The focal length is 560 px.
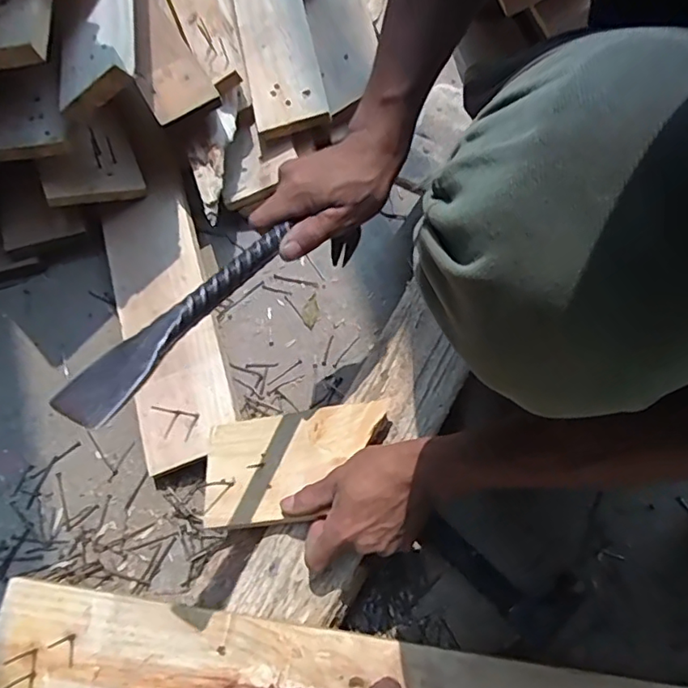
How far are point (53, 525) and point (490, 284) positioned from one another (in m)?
0.624

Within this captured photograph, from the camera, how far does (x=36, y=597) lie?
1.650 feet

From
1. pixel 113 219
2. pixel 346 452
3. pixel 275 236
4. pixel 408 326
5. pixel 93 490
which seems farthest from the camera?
pixel 113 219

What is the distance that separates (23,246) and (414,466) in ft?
1.829

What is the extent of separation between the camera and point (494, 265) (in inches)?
6.13

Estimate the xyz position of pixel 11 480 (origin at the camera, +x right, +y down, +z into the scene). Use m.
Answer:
(-0.371, 0.154, 0.646)

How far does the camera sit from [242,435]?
1.781ft

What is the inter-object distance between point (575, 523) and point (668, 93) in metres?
0.550

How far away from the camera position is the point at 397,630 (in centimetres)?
55.7

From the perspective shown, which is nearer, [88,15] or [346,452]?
[346,452]

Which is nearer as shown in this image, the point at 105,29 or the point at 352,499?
the point at 352,499

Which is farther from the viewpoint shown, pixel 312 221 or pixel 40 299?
pixel 40 299

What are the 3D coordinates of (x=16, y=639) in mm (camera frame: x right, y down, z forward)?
(-281, 255, 495)

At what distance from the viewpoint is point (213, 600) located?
51.4 cm

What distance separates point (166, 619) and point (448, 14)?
1.748 ft

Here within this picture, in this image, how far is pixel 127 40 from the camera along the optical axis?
22.71 inches

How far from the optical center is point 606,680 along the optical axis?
43.0 centimetres

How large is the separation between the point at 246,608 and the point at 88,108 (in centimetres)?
50.8

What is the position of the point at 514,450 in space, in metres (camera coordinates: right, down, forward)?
(0.126, 0.078, 0.402)

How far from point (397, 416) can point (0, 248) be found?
527 mm

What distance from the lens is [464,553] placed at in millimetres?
560

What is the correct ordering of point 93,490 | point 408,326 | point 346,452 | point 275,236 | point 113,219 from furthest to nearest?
point 113,219, point 93,490, point 408,326, point 346,452, point 275,236

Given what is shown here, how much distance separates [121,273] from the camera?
0.689m
